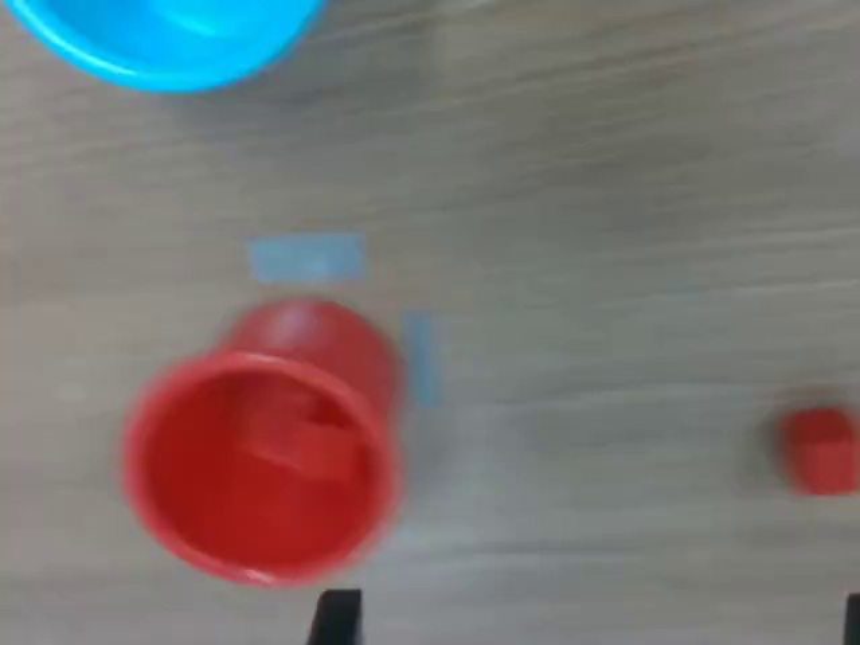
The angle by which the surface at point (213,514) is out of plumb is 5°.
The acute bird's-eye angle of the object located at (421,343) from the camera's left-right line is 85°.
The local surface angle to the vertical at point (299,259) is 90°.
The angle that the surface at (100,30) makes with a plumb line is 0°.
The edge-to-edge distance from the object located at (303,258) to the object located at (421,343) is 2.3 centimeters.
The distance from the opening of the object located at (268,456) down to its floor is 6.5 centimeters.
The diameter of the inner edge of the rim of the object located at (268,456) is 8.6 centimeters.
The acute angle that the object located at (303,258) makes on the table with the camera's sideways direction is 1°.
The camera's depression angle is 65°.
